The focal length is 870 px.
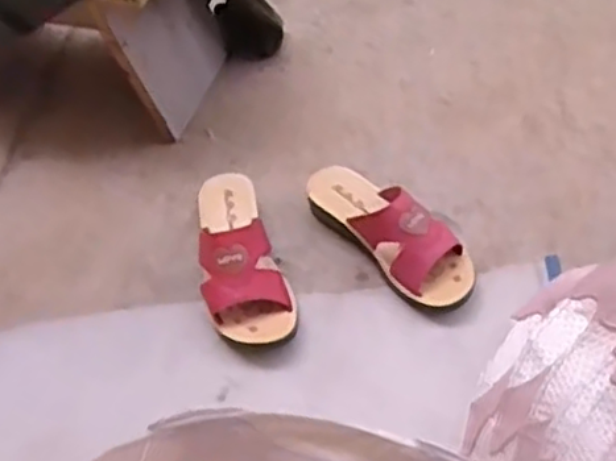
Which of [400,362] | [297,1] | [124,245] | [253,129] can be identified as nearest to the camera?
[400,362]

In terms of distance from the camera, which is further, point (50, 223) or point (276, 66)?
point (276, 66)

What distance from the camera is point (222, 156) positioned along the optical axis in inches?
41.67

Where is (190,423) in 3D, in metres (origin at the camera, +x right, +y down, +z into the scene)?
(-0.041, 0.068, 0.312)

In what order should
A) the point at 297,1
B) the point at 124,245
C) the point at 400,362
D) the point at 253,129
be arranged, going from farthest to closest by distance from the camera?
the point at 297,1
the point at 253,129
the point at 124,245
the point at 400,362

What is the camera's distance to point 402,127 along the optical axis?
3.478 feet

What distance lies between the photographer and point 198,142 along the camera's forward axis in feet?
3.520

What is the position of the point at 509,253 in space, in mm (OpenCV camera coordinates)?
(217, 25, 918)

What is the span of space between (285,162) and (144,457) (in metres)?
0.745

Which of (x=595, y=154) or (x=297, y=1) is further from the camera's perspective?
(x=297, y=1)

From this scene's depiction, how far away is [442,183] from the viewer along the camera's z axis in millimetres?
1006

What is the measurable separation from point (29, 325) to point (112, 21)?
0.333 meters

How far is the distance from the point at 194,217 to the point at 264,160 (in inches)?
4.72

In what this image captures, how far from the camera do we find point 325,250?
0.948 metres

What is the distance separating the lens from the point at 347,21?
3.955 feet

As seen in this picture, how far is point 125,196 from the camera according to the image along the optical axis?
3.378 feet

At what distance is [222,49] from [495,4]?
38.4 centimetres

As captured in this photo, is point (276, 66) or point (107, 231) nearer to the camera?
point (107, 231)

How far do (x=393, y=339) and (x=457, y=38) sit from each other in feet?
1.576

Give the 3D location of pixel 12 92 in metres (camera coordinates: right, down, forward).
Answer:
(-0.374, -0.175, 1.148)

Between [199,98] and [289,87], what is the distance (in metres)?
0.114

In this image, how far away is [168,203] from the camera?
101.3 cm

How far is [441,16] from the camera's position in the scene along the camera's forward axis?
1.190 meters
